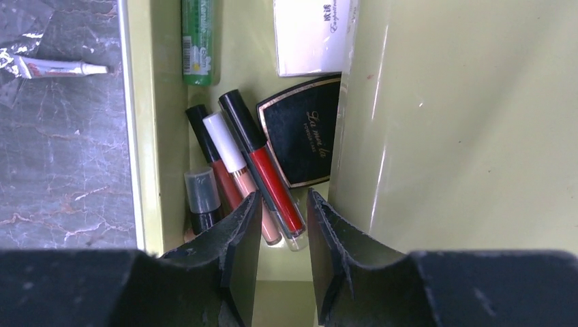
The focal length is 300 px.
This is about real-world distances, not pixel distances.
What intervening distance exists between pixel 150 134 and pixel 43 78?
18.2 centimetres

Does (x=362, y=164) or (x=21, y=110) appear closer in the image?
(x=362, y=164)

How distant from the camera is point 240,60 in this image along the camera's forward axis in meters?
0.187

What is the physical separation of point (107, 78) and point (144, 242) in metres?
0.170

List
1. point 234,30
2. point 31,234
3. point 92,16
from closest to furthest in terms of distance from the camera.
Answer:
point 234,30 < point 92,16 < point 31,234

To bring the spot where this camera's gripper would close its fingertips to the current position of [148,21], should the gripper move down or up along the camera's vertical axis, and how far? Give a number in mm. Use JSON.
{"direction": "up", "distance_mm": 84}

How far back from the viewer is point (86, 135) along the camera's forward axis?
0.881 feet

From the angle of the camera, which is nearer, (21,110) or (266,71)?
(266,71)

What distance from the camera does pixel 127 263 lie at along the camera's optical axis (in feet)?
0.106

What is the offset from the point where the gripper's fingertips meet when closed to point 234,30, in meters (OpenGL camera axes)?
(-0.032, 0.101, -0.036)

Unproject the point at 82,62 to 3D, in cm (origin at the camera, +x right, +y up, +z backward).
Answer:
(-17.4, 8.7, -24.8)

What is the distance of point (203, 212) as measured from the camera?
7.01 inches

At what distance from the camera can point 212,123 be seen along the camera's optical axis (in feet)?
0.553

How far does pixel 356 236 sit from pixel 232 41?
0.151m

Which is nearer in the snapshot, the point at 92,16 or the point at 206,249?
the point at 206,249

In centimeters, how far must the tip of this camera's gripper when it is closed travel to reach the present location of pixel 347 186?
3.8

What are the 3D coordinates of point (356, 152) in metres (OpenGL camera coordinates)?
(0.038, 0.007, -0.162)

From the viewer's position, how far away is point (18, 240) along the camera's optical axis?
28.8 cm

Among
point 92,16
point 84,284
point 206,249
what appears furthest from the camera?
point 92,16

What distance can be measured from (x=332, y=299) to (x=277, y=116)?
4.61 inches

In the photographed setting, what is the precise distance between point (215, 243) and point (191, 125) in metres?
0.123

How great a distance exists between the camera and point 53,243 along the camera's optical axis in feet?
0.960

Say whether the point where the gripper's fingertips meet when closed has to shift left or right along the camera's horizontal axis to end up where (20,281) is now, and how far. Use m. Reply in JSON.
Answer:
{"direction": "left", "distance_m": 0.027}

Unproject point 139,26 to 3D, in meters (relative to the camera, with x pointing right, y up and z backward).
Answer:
(-0.070, 0.066, -0.139)

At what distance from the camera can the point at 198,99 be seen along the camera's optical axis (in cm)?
18.7

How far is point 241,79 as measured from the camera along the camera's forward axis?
189mm

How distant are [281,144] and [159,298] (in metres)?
0.134
